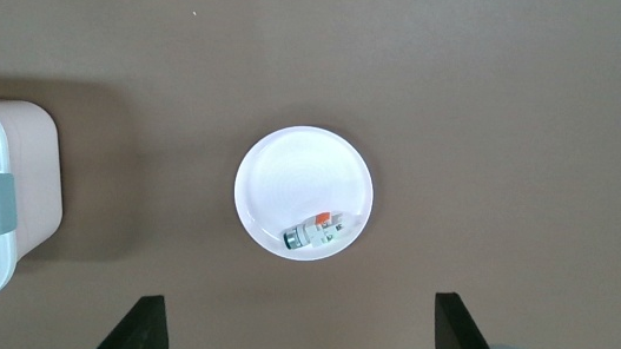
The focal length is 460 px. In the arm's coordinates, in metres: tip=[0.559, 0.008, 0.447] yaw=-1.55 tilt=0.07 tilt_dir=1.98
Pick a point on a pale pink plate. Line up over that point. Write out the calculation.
Pale pink plate: pixel (295, 171)
Where the gripper would land: (342, 132)
Offset right in the picture ≈ -0.063 m
Offset up in the picture ≈ -0.051 m
Picture right, in the arm's axes = (cos(yaw), sin(yaw)) = (cos(-1.55), sin(-1.55)) = (0.021, -1.000)
Picture up, in the arm's axes = (-sin(yaw), cos(yaw)) = (1.000, 0.021)
Move = offset right · picture right + offset up · picture up = -0.063 · (0.021, -1.000) + (-0.051) · (1.000, 0.021) = (-0.052, 0.062) m
Target = tip + move = (0.559, 0.008) + (-0.052, 0.062) = (0.507, 0.070) m
Distance to move = √((-0.052)² + 0.062²) = 0.081 m
Lined up before the move (within 0.02 m)? 0.081 ≥ 0.02, so no
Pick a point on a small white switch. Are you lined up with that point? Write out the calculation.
Small white switch: pixel (314, 231)
Where the gripper would land: (342, 132)
Offset right in the picture ≈ -0.037 m
Offset up in the picture ≈ -0.126 m
Picture right, in the arm's axes = (cos(yaw), sin(yaw)) = (cos(-1.55), sin(-1.55)) = (0.021, -1.000)
Picture up, in the arm's axes = (-sin(yaw), cos(yaw)) = (1.000, 0.021)
Move = offset right · picture right + offset up · picture up = -0.037 · (0.021, -1.000) + (-0.126) · (1.000, 0.021) = (-0.127, 0.034) m
Target = tip + move = (0.559, 0.008) + (-0.127, 0.034) = (0.432, 0.042) m
Distance to move = √((-0.127)² + 0.034²) = 0.131 m
Lined up (within 0.02 m)? 0.131 ≥ 0.02, so no
